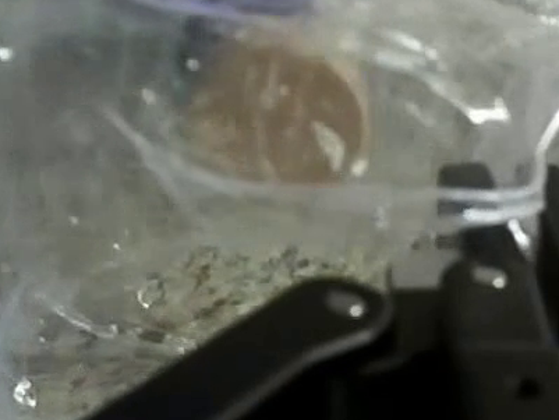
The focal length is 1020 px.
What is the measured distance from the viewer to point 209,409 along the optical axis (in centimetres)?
10.3

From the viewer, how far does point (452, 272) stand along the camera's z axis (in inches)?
5.13

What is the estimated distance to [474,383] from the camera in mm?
100

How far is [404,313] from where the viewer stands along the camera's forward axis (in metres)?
0.129
